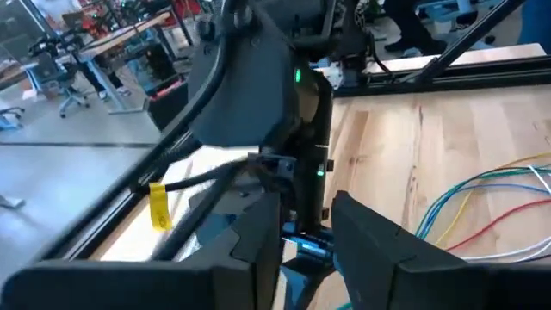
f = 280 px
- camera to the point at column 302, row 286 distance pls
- The depth is 20.9 cm.
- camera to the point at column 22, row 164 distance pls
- The depth is 345.3 cm.
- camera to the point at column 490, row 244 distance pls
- The depth is 31.3 cm.
